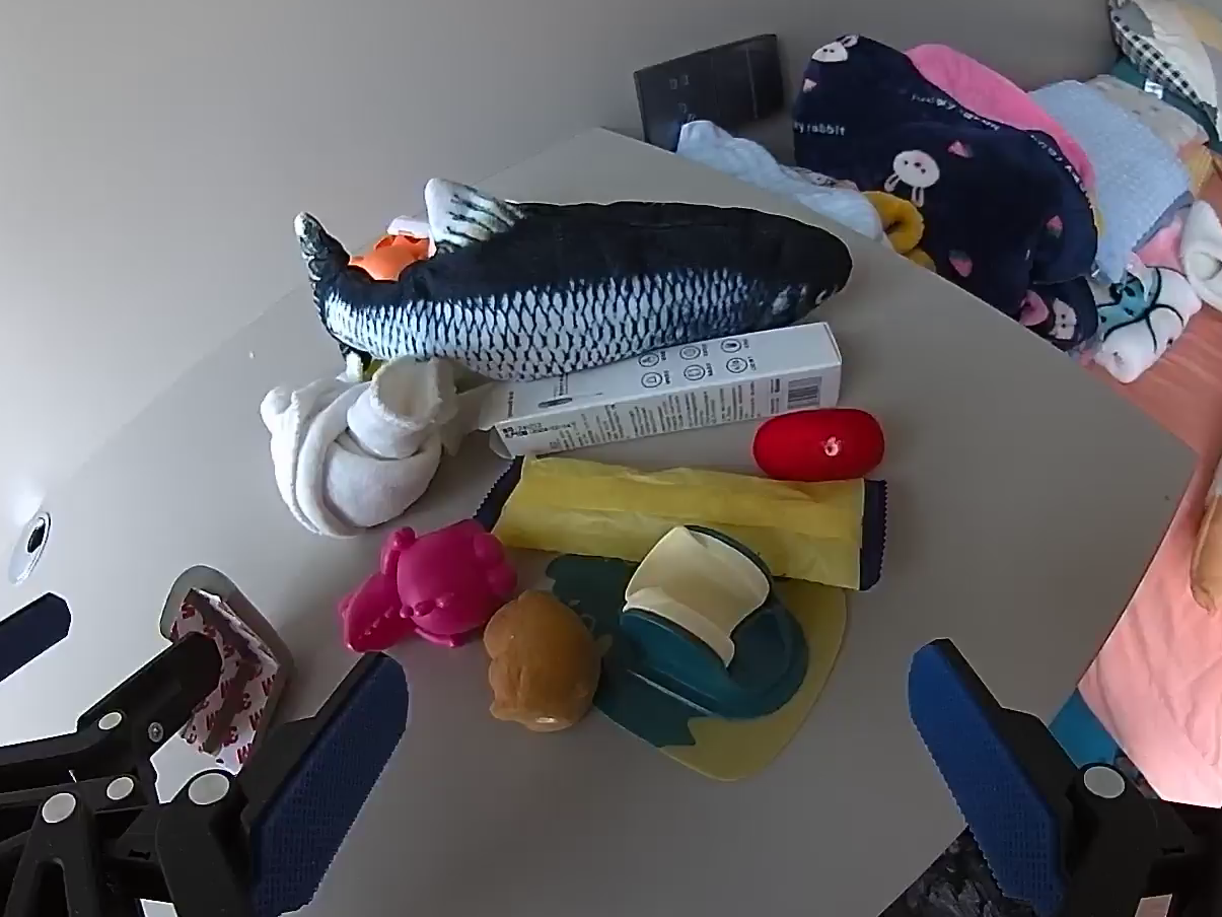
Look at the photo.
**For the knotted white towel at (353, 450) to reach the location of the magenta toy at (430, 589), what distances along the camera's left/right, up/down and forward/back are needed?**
Right: 4.5 cm, down: 4.7 cm, back: 3.2 cm

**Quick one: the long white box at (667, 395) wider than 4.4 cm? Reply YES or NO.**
NO

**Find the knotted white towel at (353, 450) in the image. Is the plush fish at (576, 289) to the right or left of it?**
Right

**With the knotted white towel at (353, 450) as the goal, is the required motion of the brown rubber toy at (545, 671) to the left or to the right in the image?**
Left

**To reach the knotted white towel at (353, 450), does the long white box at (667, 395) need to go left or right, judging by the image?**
Left

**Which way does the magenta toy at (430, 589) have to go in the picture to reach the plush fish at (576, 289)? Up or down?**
Up

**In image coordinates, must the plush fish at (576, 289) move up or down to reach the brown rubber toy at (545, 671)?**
Down

